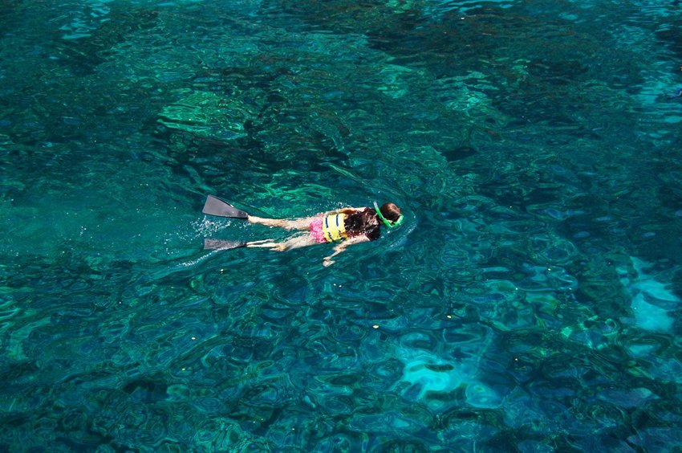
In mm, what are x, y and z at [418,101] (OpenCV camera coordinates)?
(1375, -2215, 10172)

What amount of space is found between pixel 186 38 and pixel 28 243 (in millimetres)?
7129

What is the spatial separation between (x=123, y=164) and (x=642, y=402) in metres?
7.28

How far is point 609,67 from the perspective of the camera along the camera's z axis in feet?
35.8

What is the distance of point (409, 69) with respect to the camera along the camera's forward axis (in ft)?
36.8

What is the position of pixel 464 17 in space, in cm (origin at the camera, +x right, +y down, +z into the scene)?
(289, -490, 1343)

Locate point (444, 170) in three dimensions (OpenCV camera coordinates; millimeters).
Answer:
(1530, -827, 8500)

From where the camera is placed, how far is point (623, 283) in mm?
6586

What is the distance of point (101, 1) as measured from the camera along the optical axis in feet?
48.9

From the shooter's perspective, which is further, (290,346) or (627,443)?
(290,346)

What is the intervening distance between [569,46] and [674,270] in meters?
6.56

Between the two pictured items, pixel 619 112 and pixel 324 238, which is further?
pixel 619 112

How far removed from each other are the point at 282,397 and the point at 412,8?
37.7ft

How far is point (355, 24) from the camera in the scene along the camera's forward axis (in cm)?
1333

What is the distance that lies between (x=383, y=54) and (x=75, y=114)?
19.8 ft

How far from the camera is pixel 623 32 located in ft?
40.1

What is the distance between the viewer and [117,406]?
5.20 m

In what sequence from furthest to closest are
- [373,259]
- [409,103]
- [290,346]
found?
[409,103] > [373,259] > [290,346]

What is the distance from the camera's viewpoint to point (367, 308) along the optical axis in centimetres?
631

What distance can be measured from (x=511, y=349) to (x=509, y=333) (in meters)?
0.22

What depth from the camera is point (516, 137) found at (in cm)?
913

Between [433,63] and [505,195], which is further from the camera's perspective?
[433,63]

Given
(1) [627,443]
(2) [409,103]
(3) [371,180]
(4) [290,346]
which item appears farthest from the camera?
(2) [409,103]
